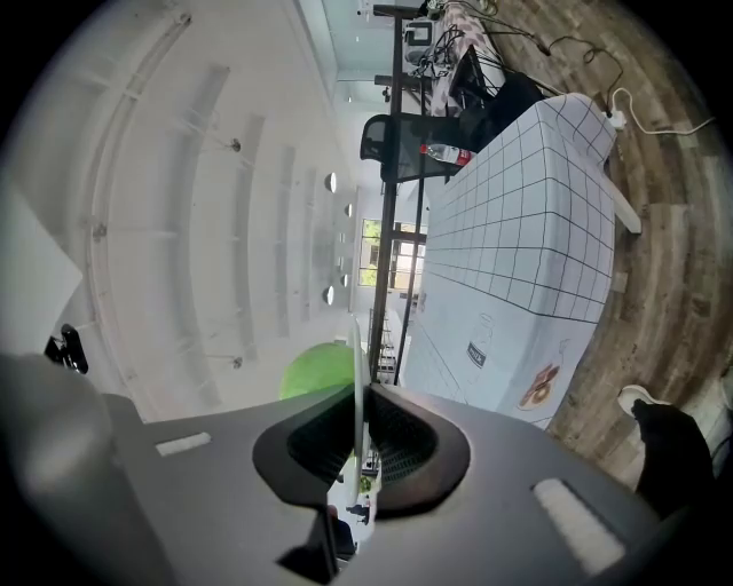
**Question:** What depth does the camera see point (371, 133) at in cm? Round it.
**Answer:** 78 cm

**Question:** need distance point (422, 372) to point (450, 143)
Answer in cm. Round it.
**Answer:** 104 cm

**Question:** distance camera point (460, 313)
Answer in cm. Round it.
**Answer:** 53 cm

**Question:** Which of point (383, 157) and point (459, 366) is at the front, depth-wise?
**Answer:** Point (459, 366)

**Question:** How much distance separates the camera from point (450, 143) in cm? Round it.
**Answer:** 52 cm

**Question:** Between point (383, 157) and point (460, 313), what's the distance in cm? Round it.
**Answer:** 89 cm

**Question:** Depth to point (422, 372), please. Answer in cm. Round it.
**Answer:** 81 cm

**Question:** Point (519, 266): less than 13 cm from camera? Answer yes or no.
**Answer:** No

